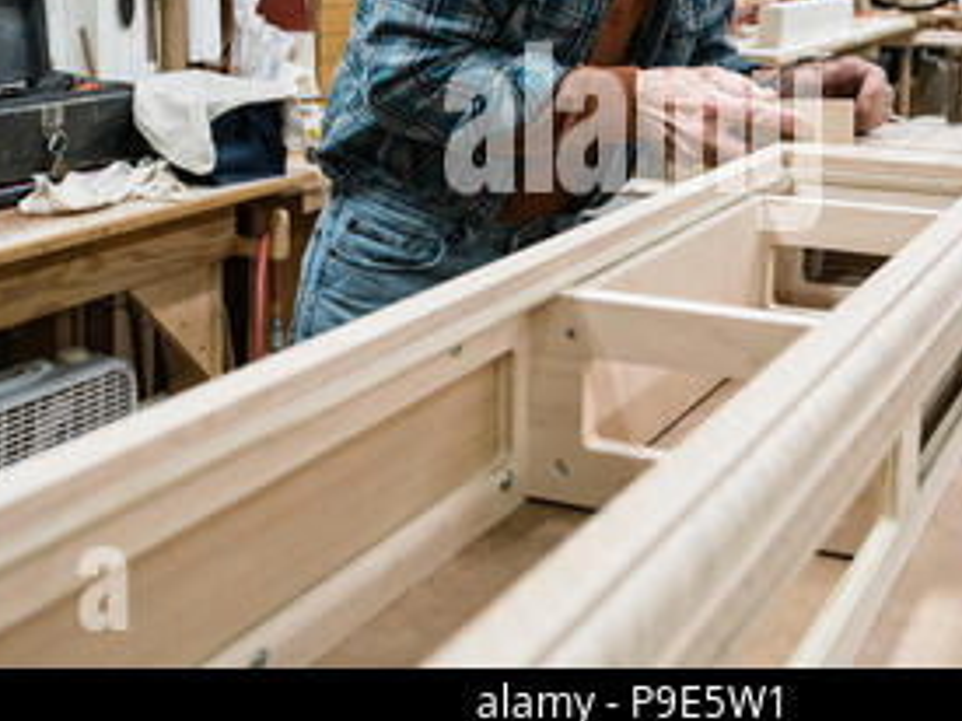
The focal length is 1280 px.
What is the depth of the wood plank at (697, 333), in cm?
113.4
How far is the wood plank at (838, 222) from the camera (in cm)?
166.8
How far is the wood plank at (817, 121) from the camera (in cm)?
196.1
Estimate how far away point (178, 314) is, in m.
2.918
